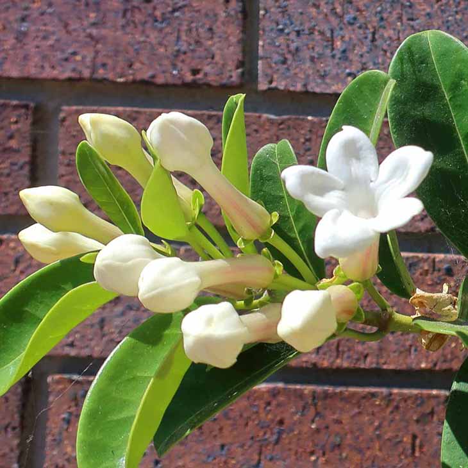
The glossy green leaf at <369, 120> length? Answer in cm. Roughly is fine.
It comes to about 9cm.
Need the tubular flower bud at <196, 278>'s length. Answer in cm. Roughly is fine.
4cm end to end.
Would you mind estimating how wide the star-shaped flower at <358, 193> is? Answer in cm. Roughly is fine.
The star-shaped flower at <358, 193>: about 4cm.
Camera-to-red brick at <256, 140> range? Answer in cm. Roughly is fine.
About 56cm from the camera.
